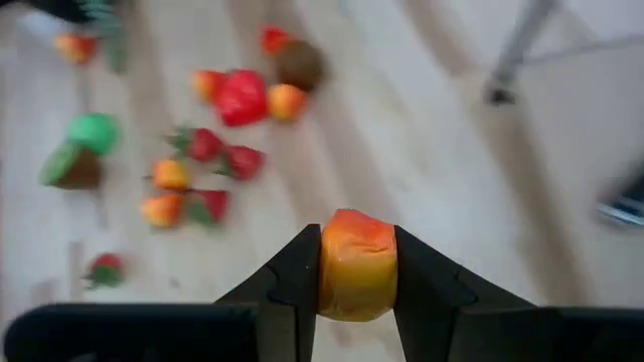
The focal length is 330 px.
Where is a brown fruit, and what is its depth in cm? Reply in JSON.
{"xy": [298, 59], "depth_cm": 30.5}
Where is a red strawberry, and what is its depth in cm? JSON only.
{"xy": [106, 266], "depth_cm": 28.4}
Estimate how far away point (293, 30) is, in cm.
35.2
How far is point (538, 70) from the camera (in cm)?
24.2
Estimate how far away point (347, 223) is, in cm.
9.5
